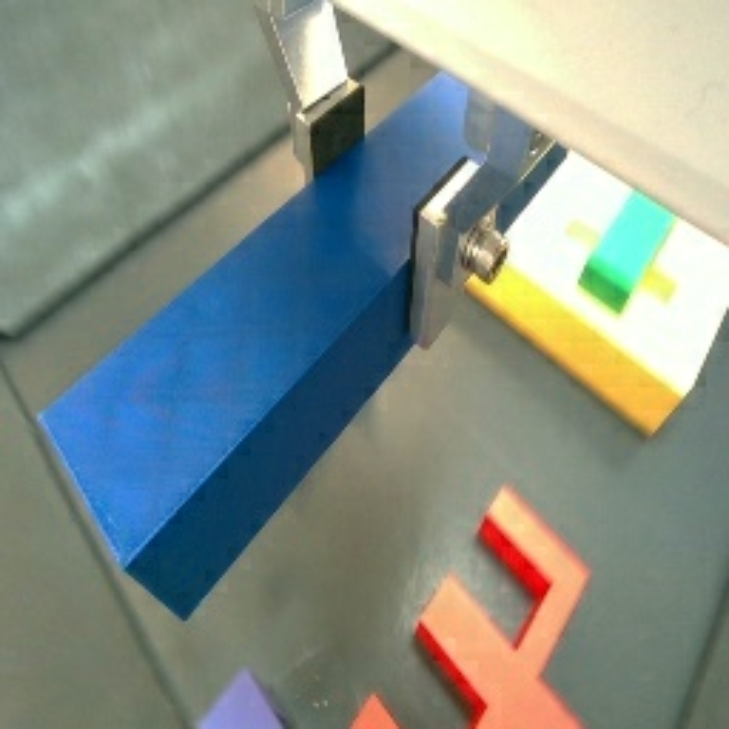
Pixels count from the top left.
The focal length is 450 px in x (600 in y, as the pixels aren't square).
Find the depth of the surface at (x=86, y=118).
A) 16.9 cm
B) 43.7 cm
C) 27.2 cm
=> B)
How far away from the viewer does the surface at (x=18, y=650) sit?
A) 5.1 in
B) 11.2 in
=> B)
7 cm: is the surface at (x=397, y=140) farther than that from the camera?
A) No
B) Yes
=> B)
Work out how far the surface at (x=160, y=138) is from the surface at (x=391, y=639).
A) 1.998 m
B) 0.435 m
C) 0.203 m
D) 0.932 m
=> B)
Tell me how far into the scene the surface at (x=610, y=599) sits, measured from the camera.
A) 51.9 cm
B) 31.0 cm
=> B)
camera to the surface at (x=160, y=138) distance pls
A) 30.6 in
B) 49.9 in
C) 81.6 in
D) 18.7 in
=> D)
